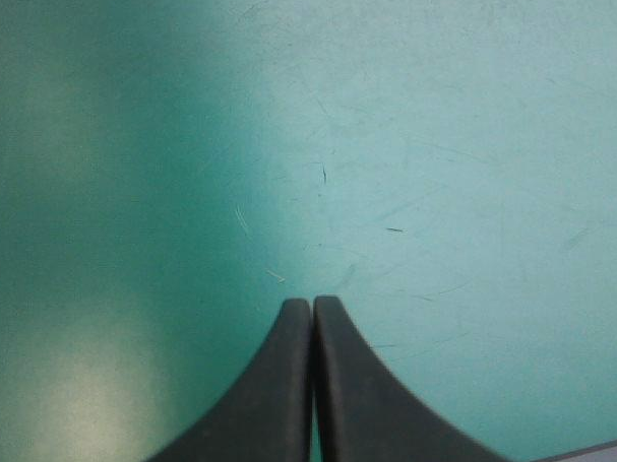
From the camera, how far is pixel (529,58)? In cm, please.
30.9 cm

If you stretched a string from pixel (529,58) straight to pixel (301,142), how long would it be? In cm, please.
15.1 cm

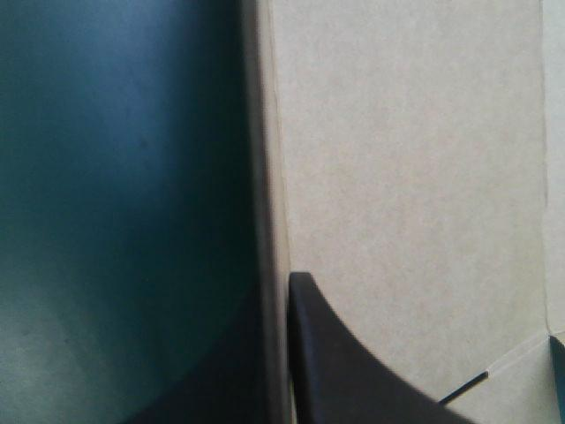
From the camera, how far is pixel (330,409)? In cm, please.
6.0 cm

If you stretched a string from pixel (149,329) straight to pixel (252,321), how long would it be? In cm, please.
12.6 cm

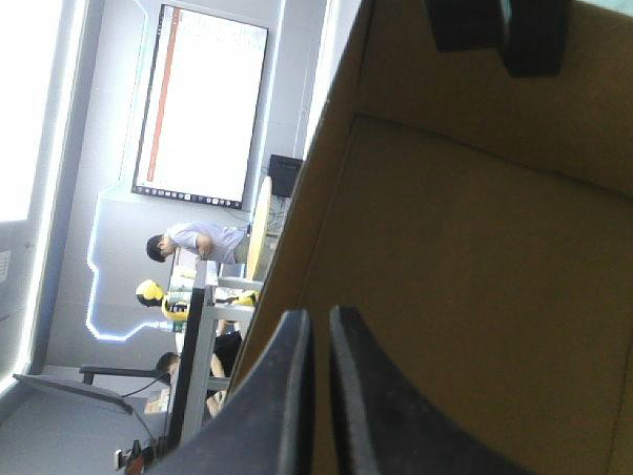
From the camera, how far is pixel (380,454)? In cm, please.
6.6 cm

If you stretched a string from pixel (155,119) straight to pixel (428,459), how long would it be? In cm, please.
518.2 cm

